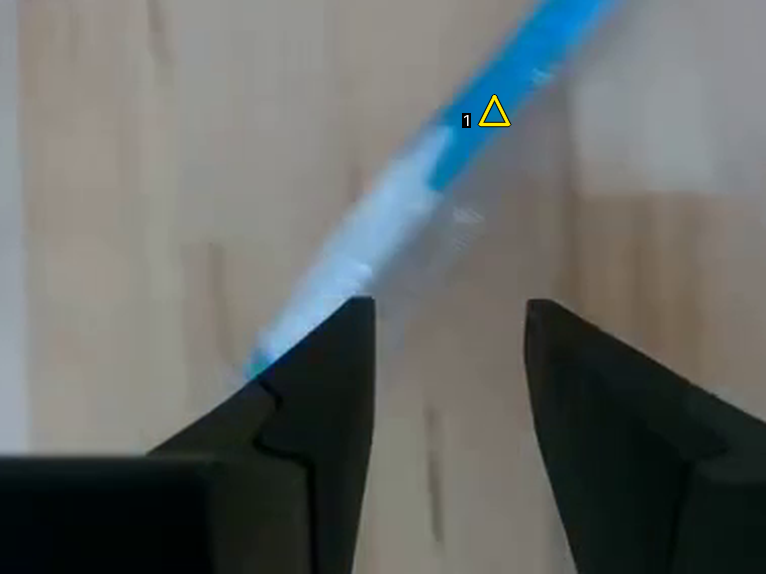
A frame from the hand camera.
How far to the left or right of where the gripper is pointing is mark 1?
1.0 cm to the right.
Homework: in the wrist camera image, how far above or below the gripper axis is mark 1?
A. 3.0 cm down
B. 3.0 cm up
B.
